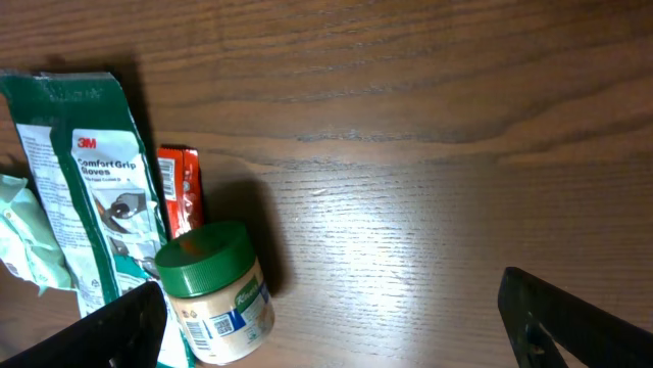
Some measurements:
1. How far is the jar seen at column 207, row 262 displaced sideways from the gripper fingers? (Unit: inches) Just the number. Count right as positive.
-2.9
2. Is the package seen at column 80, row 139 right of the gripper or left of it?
left
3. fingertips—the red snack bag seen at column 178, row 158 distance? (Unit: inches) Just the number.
7.9
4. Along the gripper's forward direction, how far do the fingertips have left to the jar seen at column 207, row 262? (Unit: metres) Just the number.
0.099
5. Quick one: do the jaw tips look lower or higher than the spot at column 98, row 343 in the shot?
higher
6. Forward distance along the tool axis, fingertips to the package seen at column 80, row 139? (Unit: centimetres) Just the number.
17.5
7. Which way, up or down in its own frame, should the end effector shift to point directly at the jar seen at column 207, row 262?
down
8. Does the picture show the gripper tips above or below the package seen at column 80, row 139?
below
